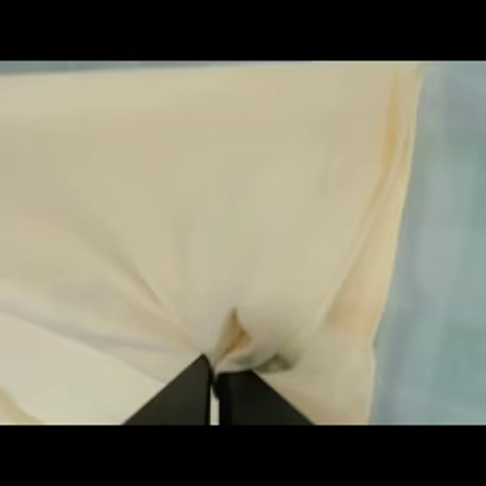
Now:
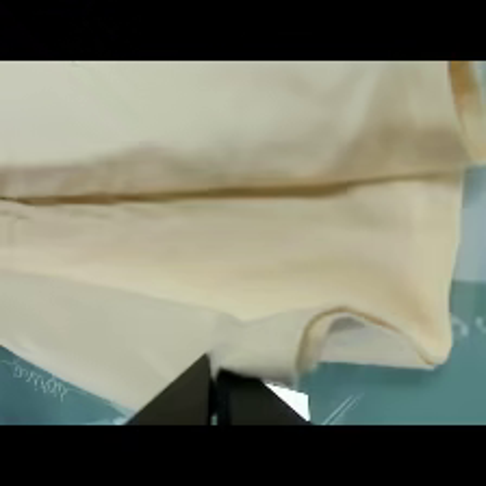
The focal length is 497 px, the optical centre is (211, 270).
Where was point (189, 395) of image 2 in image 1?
on the gripper
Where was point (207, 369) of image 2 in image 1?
on the gripper
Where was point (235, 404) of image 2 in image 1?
on the gripper
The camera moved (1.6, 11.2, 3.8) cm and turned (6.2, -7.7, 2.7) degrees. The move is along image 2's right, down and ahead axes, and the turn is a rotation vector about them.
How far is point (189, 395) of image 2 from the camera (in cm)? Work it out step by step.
Same point in image 1: it moves with the camera, so can't triangulate
Estimated depth ≈ 14.9 cm
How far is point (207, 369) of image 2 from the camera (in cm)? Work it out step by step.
Same point in image 1: it moves with the camera, so can't triangulate
Estimated depth ≈ 17.4 cm
